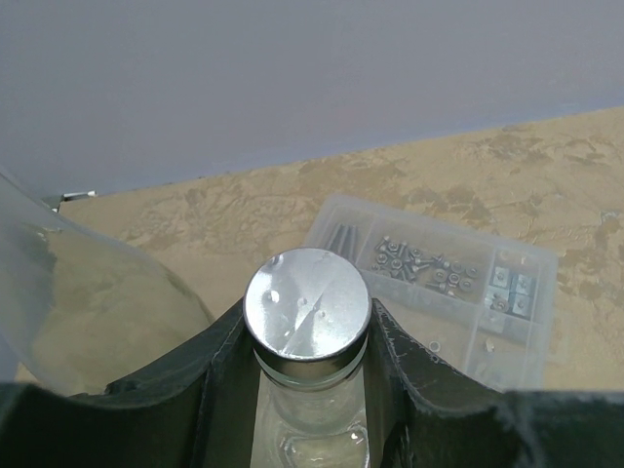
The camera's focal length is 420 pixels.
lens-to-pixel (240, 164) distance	477 millimeters
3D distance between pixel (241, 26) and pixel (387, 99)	162 millimeters
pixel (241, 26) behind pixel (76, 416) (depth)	319 millimeters
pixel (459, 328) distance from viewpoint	306 millimeters
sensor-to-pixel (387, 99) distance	437 millimeters
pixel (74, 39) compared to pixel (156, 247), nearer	pixel (74, 39)
